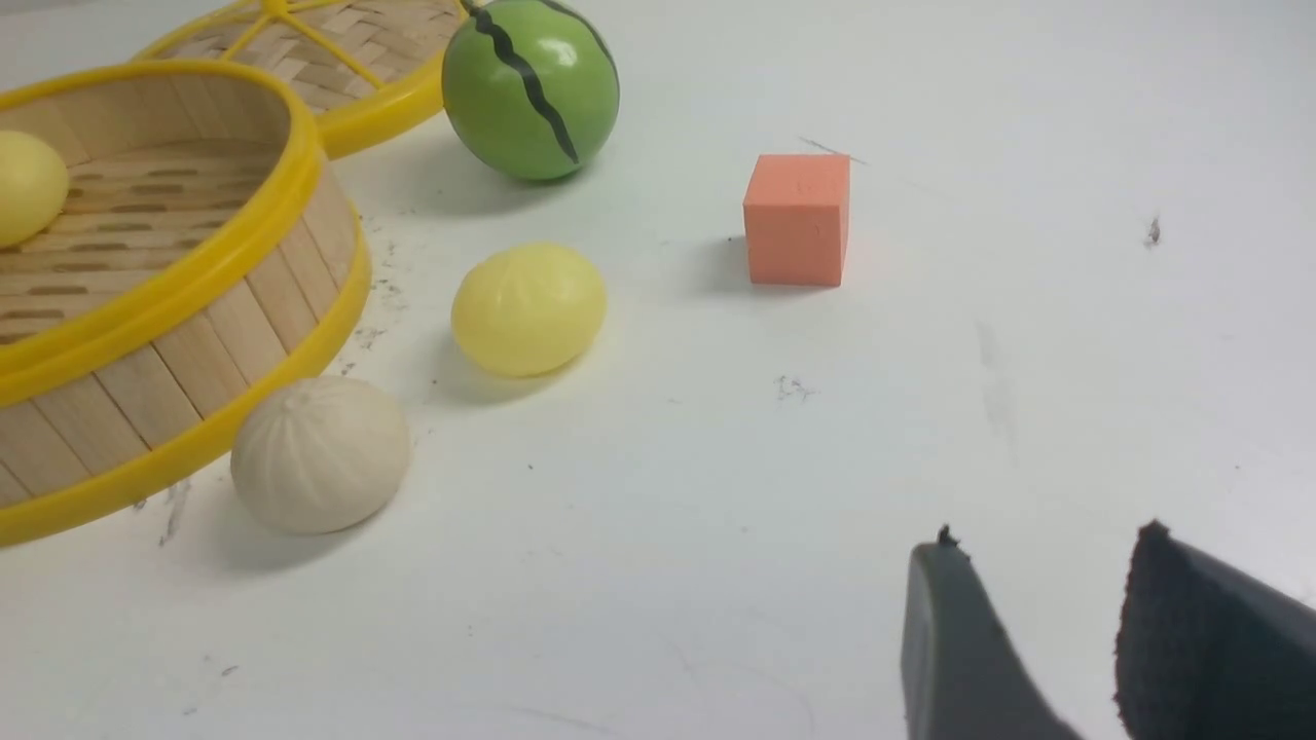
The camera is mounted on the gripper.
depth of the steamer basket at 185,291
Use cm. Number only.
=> 29.1
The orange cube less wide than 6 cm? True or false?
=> True
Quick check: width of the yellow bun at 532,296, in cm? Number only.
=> 5.3
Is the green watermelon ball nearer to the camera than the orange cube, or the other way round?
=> orange cube
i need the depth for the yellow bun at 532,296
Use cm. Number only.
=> 30.5
